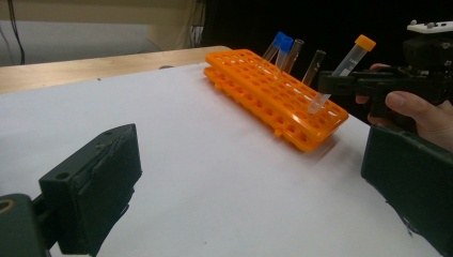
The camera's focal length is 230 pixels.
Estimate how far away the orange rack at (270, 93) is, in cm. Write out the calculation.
Actual size: about 24.0 cm
Edges: (206, 56), (329, 134)
Size in pixels = sqrt((329 - 206)^2 + (134 - 56)^2) = 146 px
Depth = focal length * actual size / size in pixels = 230 * 24.0 / 146 = 37.8 cm
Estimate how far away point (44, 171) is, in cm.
21.6
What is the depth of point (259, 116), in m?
0.371
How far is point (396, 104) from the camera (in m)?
0.257
